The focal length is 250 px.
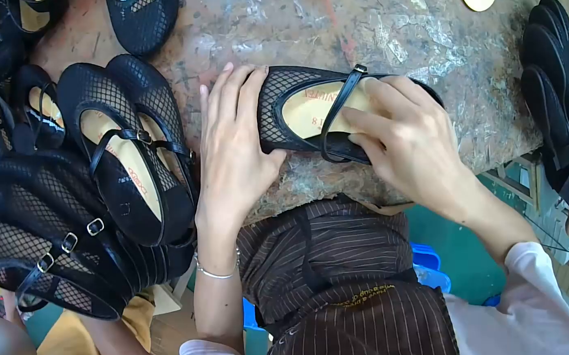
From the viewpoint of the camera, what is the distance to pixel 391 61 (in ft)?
0.817

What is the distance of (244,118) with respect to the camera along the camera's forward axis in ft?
0.716

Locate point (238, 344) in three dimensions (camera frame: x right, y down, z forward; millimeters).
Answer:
(-71, 246, 307)

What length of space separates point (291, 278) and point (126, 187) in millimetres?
263

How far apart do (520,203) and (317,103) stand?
1.731m

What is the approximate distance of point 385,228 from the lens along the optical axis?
0.381 meters

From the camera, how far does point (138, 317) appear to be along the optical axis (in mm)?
486

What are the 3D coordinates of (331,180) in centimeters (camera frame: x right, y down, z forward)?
(5.8, 0.4, 30.9)

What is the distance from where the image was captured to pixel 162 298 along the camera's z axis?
62.9 cm

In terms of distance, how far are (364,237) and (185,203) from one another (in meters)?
0.265

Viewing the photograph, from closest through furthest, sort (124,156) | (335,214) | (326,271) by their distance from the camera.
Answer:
(124,156) < (326,271) < (335,214)

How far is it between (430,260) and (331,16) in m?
1.180

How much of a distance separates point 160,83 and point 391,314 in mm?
341

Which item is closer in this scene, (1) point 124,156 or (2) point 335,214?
(1) point 124,156

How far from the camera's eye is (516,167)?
0.989 meters

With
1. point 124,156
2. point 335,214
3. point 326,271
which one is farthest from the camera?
point 335,214

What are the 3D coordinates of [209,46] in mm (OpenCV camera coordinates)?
(-87, -154, 255)

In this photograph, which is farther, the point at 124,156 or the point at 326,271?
the point at 326,271

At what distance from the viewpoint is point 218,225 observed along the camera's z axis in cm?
23.2

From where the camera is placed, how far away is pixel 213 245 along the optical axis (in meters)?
0.240

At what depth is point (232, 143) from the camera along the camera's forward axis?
0.222 metres

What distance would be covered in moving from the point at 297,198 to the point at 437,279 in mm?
1013
